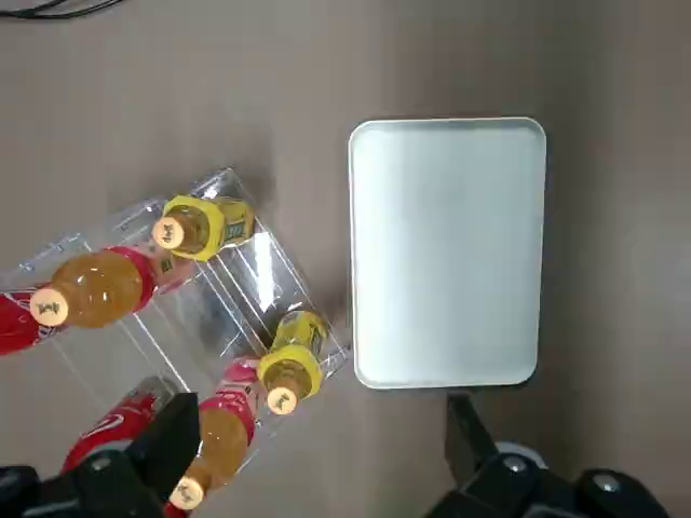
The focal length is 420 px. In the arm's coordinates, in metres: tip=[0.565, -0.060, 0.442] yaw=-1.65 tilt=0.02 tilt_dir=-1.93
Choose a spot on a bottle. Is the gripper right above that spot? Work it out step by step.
Bottle: at (195, 227)
Spot straight below the gripper: (341, 259)
Offset right in the image ≈ -0.135 m
Offset up in the image ≈ 0.055 m
Image right, in the arm's axes = (cos(yaw), sin(yaw)) = (cos(-1.65), sin(-1.65)) = (-0.079, -0.997)
Image up, in the arm's axes = (-sin(yaw), cos(yaw)) = (0.997, -0.079)
Move = offset right × image right + offset up × image up = -0.135 × (-0.079, -0.997) + 0.055 × (0.997, -0.079) = (0.066, 0.130) m
Target = tip + move = (0.565, -0.060) + (0.066, 0.130) = (0.631, 0.070) m
Length of the move = √(0.066² + 0.130²) = 0.146 m
Lined up (within 0.02 m)? 0.146 ≥ 0.02, so no
